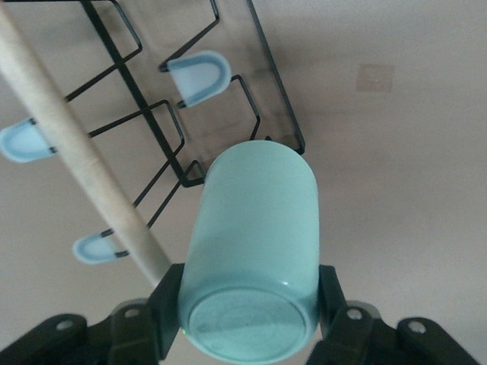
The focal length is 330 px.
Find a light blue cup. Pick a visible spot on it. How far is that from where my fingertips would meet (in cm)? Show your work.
Where the fingertips would meet: at (255, 281), depth ≈ 16.4 cm
Light blue cup: at (246, 302), depth ≈ 12.1 cm
Forward = object depth - fingertip depth = 12.1 - 16.4 = -4.3 cm
Right of the fingertips ≈ 0.0 cm
Down from the fingertips ≈ -0.8 cm
Distance = √(forward² + right² + down²) = √((-4.3)² + 0.0² + (-0.8)²) = 4.4 cm
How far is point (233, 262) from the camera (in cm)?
12.4
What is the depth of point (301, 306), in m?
0.122
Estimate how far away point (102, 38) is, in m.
0.281
